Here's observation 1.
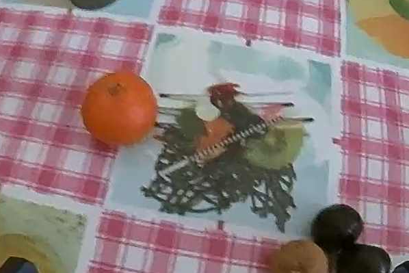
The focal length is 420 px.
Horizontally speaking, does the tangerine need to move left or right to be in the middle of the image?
Right.

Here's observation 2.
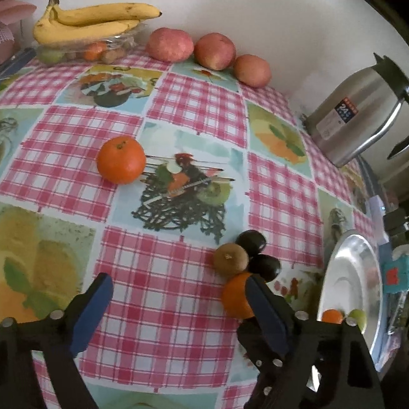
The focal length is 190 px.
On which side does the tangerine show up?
Left.

